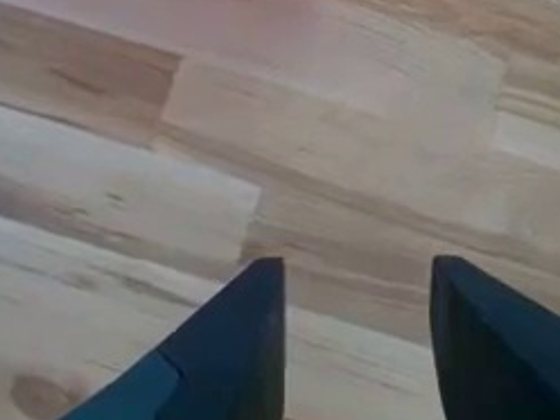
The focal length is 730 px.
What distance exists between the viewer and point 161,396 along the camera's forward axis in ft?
0.217

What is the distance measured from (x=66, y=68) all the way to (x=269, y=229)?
0.112 m

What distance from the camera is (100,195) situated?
31.2 centimetres

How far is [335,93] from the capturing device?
31.5 cm

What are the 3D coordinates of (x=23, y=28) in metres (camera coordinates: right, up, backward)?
(-0.111, 0.079, -0.317)

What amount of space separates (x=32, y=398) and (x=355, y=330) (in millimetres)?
135

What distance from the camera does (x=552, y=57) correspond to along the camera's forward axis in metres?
0.316

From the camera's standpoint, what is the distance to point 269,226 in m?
0.311

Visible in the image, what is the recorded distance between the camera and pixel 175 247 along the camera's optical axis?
31.0 centimetres

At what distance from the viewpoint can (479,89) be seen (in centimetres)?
31.5

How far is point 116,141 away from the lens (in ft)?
1.029

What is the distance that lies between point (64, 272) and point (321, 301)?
10.8 centimetres

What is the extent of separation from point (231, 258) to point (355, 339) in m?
0.062

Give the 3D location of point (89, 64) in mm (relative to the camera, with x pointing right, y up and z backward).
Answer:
(-82, 63, -316)

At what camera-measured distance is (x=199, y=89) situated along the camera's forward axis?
0.315 metres

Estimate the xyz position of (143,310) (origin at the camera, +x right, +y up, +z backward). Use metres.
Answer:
(-0.056, -0.041, -0.308)

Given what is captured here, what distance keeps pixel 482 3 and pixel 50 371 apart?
24.2 centimetres

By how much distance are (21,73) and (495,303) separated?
0.275m
